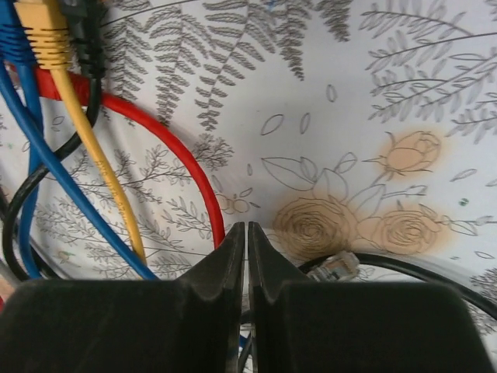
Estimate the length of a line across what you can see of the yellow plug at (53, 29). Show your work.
Real size ≈ 1.4 cm
Endpoints: (30, 40), (66, 24)
Size in pixels = √((66 - 30)² + (40 - 24)²) = 39 px
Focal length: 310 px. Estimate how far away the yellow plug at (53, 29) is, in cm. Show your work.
Depth = focal length × real size / size in pixels = 310 × 1.4 / 39 = 11.1 cm
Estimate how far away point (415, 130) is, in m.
0.113
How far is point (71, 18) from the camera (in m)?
0.110
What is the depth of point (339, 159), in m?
0.126
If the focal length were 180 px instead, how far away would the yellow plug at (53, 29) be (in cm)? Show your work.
Depth = focal length × real size / size in pixels = 180 × 1.4 / 39 = 6.5 cm
